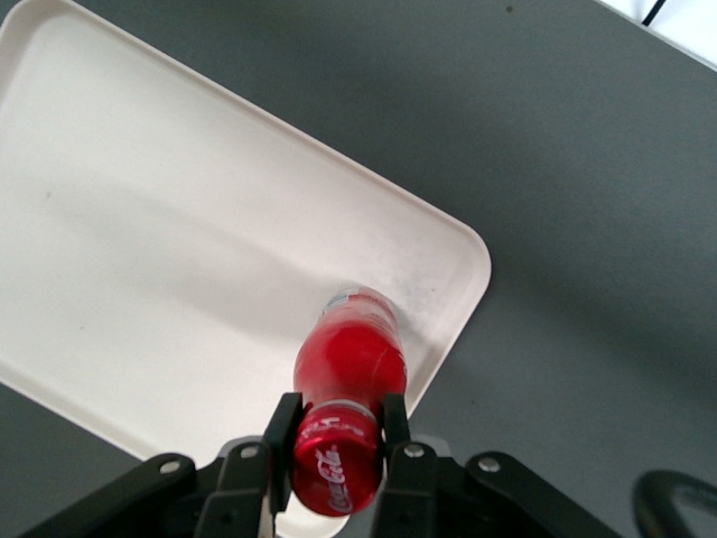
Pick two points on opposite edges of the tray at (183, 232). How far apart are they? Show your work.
True span ≈ 27.0 cm
Opposite edges: (89, 430), (267, 115)
Span in the image = √((267 - 89)² + (430 - 115)²) = 362 px
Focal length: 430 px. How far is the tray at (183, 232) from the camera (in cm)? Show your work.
Depth = focal length · true span / span in the image = 430 · 27.0 / 362 = 32.1 cm
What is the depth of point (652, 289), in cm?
31.0
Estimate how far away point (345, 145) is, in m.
0.30
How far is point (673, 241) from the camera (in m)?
0.31
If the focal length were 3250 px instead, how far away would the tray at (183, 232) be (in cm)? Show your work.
Depth = focal length · true span / span in the image = 3250 · 27.0 / 362 = 242.4 cm
